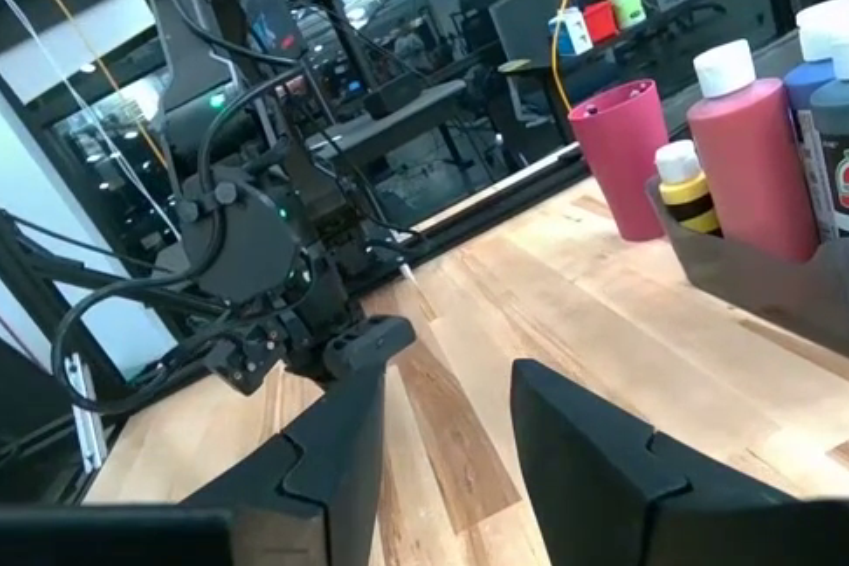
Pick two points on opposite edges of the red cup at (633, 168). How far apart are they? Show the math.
True span ≈ 14.4 cm
Endpoints: (608, 91), (657, 237)
Span in pixels = √((657 - 608)² + (237 - 91)²) = 154 px
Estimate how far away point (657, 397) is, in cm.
34.7
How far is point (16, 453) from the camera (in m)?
0.78
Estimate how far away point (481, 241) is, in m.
0.73
